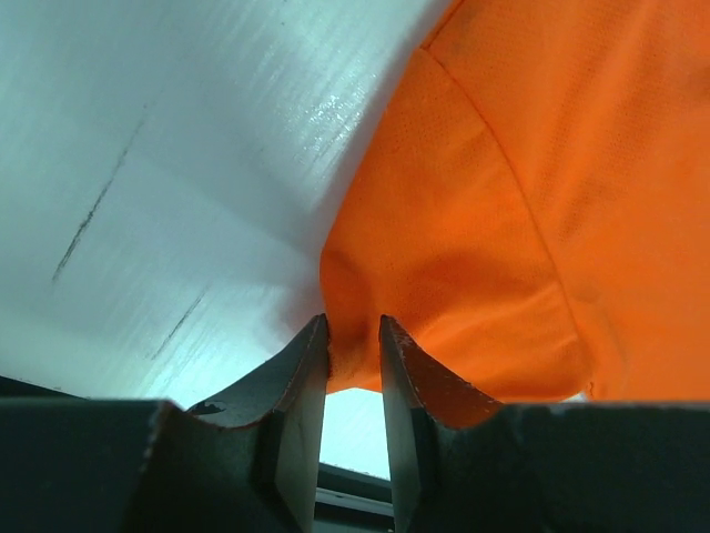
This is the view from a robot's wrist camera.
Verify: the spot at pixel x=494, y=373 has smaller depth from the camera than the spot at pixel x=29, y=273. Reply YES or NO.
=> NO.
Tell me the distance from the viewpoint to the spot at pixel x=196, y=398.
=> 6.8 inches.
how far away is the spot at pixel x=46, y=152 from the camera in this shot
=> 4.6 inches.
